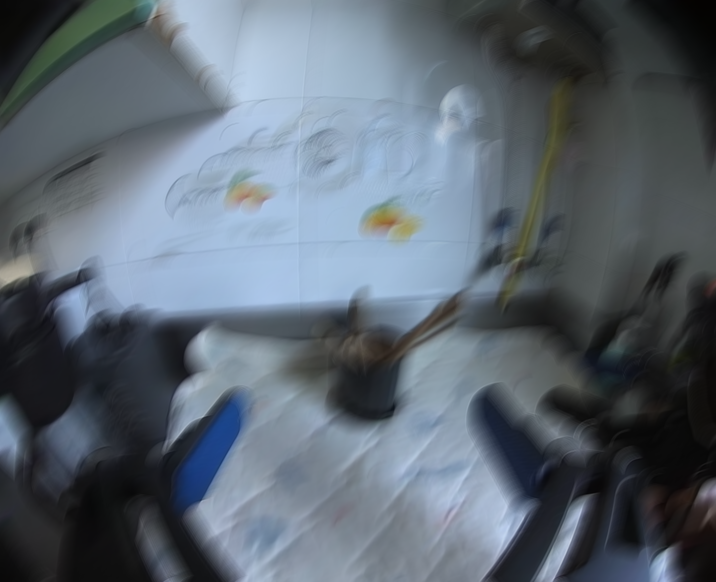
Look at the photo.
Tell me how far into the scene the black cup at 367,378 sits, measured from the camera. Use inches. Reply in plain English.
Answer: It's roughly 14.0 in from the lens.
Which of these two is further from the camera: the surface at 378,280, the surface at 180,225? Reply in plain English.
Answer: The surface at 378,280 is further.
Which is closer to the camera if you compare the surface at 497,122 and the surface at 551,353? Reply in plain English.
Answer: The surface at 497,122 is in front.
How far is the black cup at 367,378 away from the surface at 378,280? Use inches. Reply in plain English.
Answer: Looks like 8.1 in.
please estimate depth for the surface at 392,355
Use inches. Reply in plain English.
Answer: Roughly 14.9 in.
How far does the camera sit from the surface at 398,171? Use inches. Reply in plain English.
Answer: 16.6 in from the camera.
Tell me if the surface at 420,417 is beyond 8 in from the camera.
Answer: yes
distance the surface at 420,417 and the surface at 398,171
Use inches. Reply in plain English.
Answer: Just about 15.9 in.
